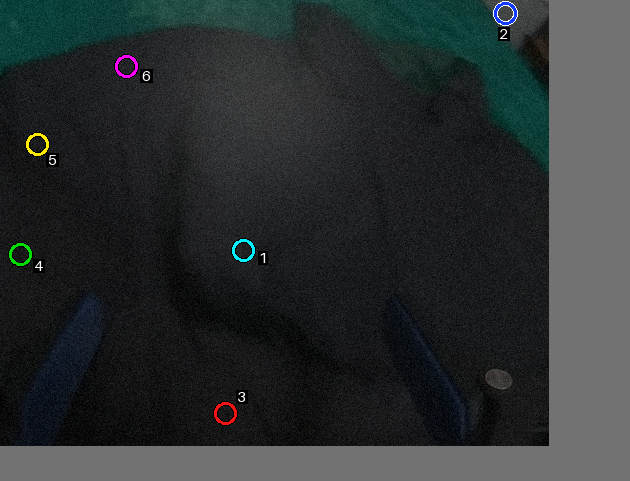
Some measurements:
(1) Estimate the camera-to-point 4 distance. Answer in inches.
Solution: It's 4.9 inches away.
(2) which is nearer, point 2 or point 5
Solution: Point 5 sits closer.
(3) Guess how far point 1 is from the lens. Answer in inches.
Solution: 6.6 inches, roughly.
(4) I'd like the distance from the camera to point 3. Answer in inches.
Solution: Point 3 sits about 5.7 inches away.
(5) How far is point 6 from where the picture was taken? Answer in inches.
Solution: It's 7.8 inches away.
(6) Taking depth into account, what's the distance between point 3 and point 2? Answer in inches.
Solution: 74.0 inches or so.
